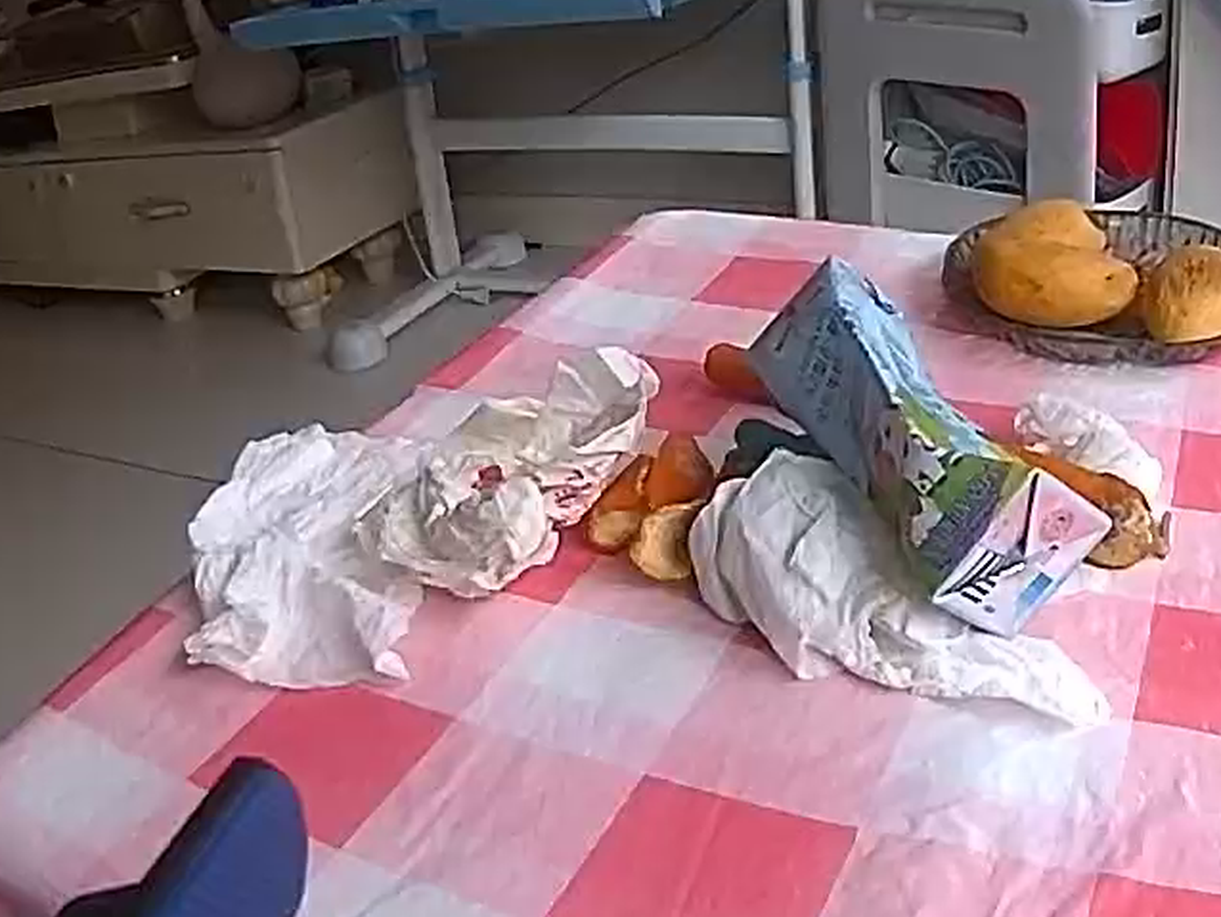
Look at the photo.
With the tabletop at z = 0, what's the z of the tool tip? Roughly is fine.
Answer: ~11 cm
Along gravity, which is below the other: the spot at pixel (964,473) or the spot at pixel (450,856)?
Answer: The spot at pixel (450,856)
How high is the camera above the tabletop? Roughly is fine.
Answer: ~21 cm
